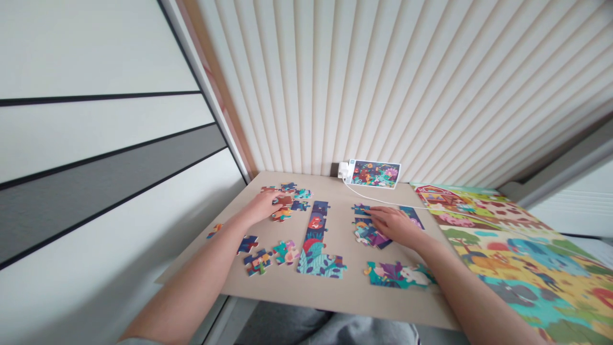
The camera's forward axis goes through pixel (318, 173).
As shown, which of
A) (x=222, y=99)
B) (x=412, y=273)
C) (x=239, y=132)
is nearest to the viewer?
(x=412, y=273)

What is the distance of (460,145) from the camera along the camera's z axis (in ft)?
1.455

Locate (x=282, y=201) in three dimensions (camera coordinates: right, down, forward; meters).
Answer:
(-0.107, 0.110, 0.445)

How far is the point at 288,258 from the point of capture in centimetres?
30.8

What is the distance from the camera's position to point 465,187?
0.550 metres

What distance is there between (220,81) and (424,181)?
755mm

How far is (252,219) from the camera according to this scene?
1.040 ft

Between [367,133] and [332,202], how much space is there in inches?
35.62

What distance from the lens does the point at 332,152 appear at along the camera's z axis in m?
1.232

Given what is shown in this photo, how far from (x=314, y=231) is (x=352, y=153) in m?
1.004

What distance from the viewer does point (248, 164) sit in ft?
1.972

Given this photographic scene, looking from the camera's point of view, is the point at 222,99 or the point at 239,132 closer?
the point at 222,99

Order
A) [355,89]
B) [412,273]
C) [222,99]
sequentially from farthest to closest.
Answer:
1. [355,89]
2. [222,99]
3. [412,273]

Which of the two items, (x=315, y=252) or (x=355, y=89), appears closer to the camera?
(x=315, y=252)

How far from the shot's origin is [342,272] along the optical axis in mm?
290

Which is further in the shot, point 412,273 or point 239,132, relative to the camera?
point 239,132

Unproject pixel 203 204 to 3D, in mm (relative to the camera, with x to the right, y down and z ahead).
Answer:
(-340, 122, 438)

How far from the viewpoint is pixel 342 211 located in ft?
1.400

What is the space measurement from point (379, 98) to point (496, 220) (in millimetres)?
979

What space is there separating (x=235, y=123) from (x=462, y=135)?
67.8 centimetres

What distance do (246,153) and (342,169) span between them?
0.368m

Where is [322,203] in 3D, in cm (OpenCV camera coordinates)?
(1.2, 12.3, 45.0)

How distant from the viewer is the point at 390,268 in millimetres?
298
